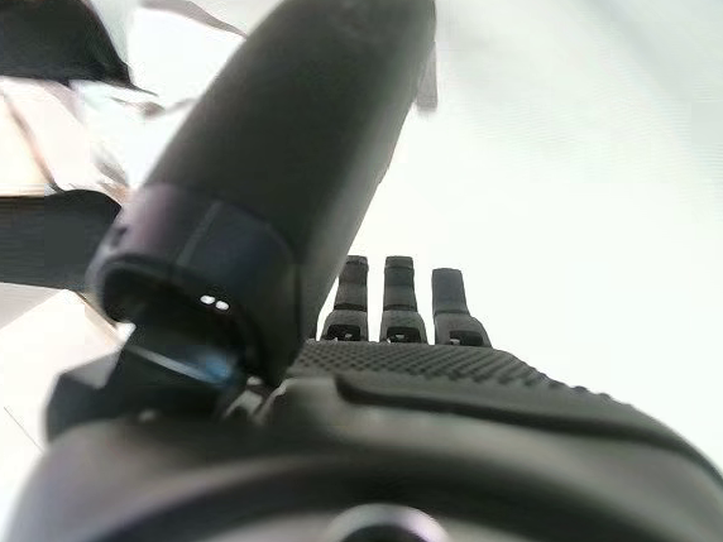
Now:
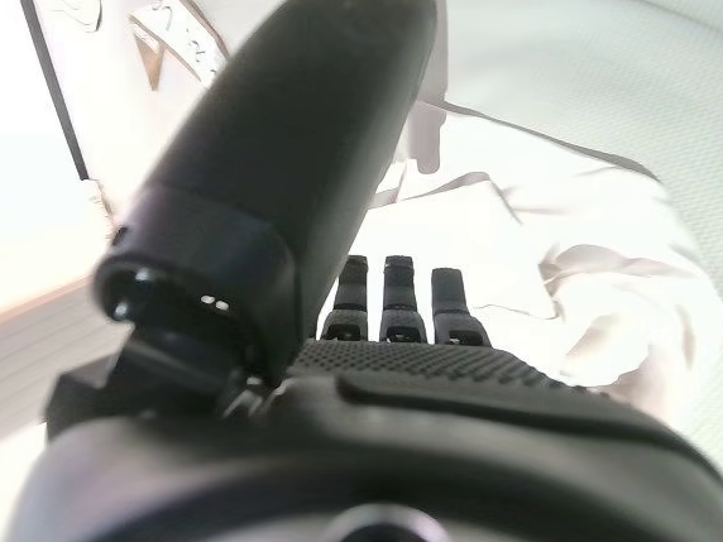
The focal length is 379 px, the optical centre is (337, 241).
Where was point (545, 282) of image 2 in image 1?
hidden
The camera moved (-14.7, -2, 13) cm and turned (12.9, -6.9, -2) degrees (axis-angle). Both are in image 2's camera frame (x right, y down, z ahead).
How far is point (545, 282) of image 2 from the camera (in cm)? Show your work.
Same point in image 1: hidden, so can't triangulate
Depth by eye ≈ 29.5 cm
